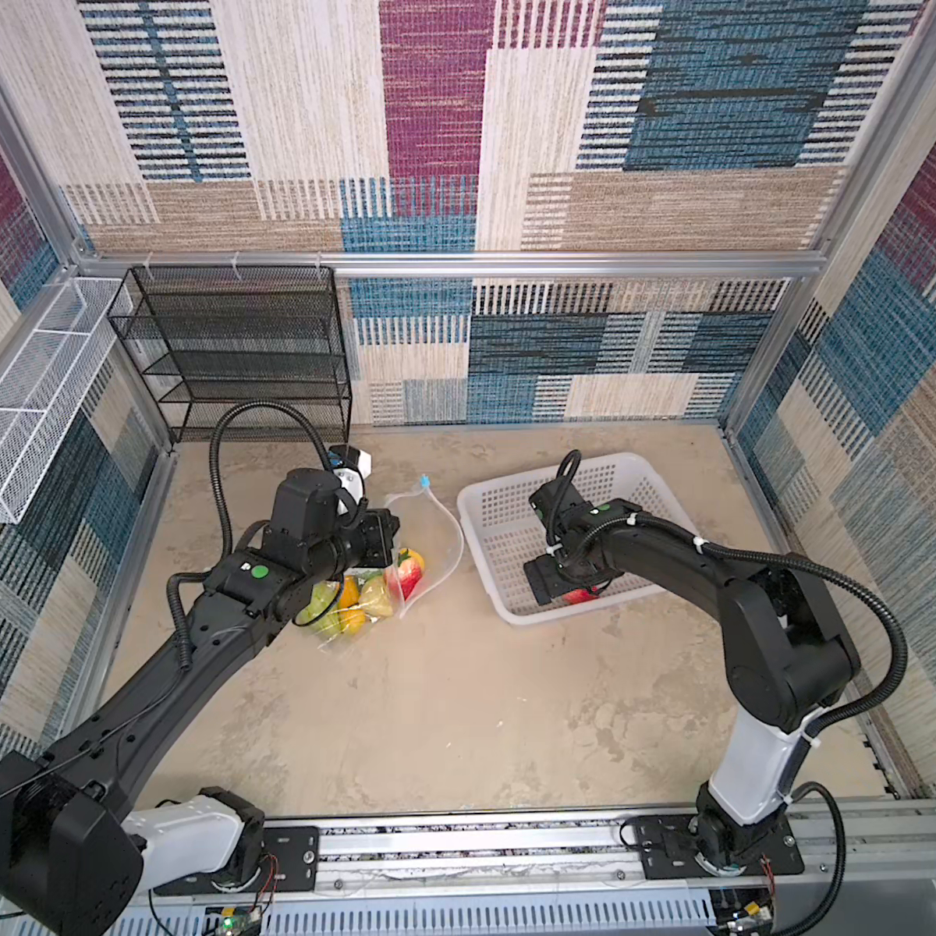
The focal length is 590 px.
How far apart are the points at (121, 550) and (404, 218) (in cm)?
77.5
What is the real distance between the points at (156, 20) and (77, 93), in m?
0.15
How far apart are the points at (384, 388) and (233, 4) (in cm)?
63.1
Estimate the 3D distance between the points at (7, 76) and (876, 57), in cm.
112.1
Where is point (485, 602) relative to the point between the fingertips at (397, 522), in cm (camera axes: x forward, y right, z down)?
8.5, 12.6, 12.4
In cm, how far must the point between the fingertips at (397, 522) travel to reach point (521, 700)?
33.6
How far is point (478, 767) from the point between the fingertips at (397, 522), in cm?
36.4
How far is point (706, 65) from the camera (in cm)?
76.2
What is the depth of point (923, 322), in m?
0.78
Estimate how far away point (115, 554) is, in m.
1.07
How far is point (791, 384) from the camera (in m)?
1.07
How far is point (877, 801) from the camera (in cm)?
80.7
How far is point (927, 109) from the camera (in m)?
0.77
